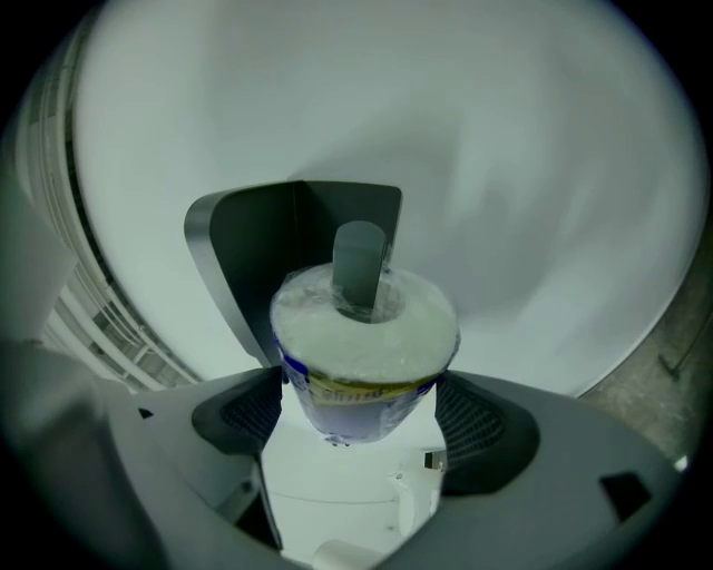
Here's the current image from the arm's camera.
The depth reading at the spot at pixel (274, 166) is 4 inches.
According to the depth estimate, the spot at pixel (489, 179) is 3 inches from the camera.
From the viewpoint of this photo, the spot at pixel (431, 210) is 4 inches away.
